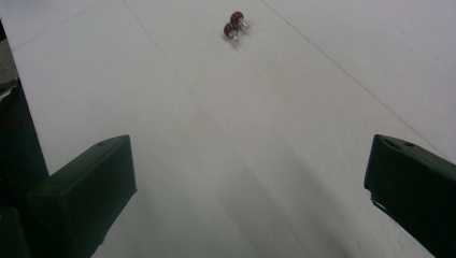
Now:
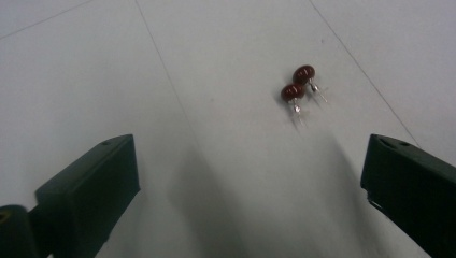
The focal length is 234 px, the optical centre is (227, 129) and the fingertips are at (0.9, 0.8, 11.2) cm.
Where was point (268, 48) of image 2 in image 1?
[213, 10]
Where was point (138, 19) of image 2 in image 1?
[126, 11]
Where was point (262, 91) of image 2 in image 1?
[213, 35]
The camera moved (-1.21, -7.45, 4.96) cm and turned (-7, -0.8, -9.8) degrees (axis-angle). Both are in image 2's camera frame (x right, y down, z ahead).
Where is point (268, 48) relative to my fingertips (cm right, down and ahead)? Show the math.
Match in image 1: (213, 10)
Lens distortion: small
Without the rotation = (213, 10) rotated by (7, 0.8, 9.8) degrees = (240, -29)
Disparity in y = -29 - 48 = -77 px
Pixels from centre = -29 - 129 = -158 px
Depth = (focal length * move down - pixels from centre * move ahead) / disparity = (234 * (-7.45) - (-158) * 4.96) / (-77) = (-1743.3 - (-783.68)) / (-77) = -959.62 / (-77) = 12.5 cm
Right of the camera = (x - centre x) * depth / focal length = (268 - 227) * 12.5 / 234 = 2.2 cm
Down from the camera = (y - centre y) * depth / focal length = (48 - 129) * 12.5 / 234 = -4.3 cm
From the fingertips = (right, down, depth) - fingertips = (2.2, -4.3, 12.5) - (0.9, 0.8, 11.2) = (1.3, -5.1, 1.3) cm
Between the fingers? no
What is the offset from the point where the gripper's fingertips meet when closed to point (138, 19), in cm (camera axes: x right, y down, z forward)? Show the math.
Match in image 1: (126, 11)
Lens distortion: small
Without the rotation = (126, 11) rotated by (7, 0.8, 9.8) degrees = (148, -43)
Disparity in y = -43 - 19 = -62 px
Pixels from centre = -43 - 129 = -172 px
Depth = (focal length * move down - pixels from centre * move ahead) / disparity = (234 * (-7.45) - (-172) * 4.96) / (-62) = (-1743.3 - (-853.12)) / (-62) = -890.18 / (-62) = 14.4 cm
Right of the camera = (x - centre x) * depth / focal length = (138 - 227) * 14.4 / 234 = -5.5 cm
Down from the camera = (y - centre y) * depth / focal length = (19 - 129) * 14.4 / 234 = -6.8 cm
From the fingertips = (right, down, depth) - fingertips = (-5.5, -6.8, 14.4) - (0.9, 0.8, 11.2) = (-6.4, -7.6, 3.2) cm
Between the fingers? no
